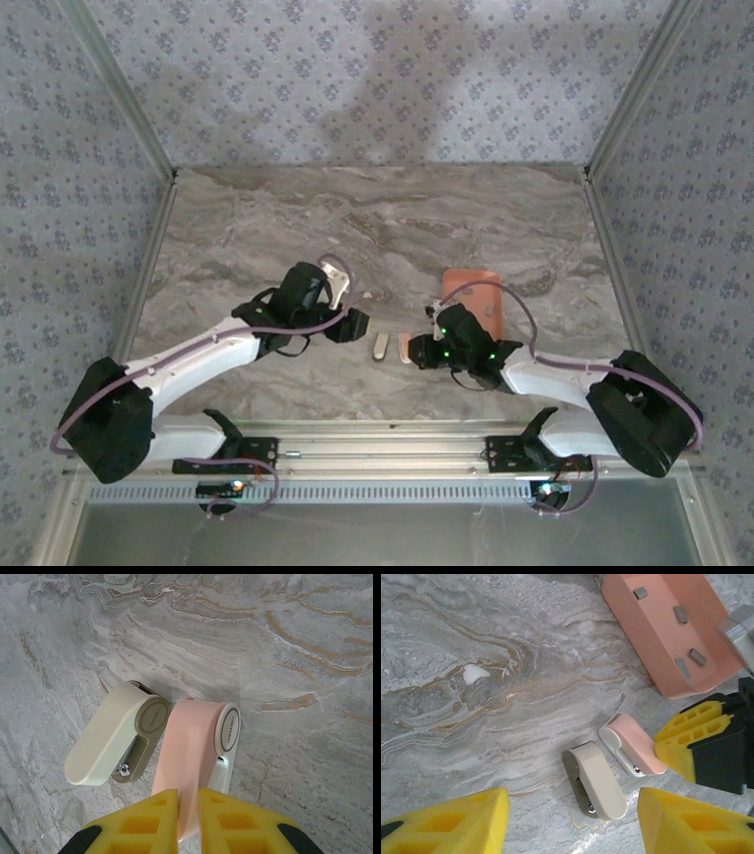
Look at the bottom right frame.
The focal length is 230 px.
To bring the fingertips to the staples seen at 681,613, the gripper must move 14.8 cm to the right, 6.2 cm up and 27.4 cm forward.
The Euclidean distance from the gripper fingertips to the salmon tray seen at 638,632 is 21.7 cm.
